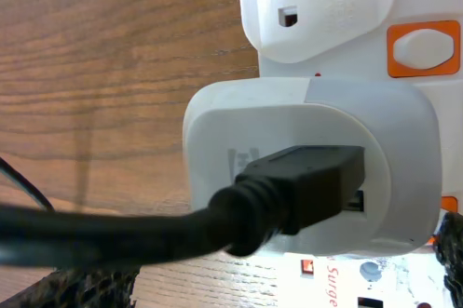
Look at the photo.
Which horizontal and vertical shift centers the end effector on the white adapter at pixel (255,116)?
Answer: left: 0.4cm, up: 4.6cm
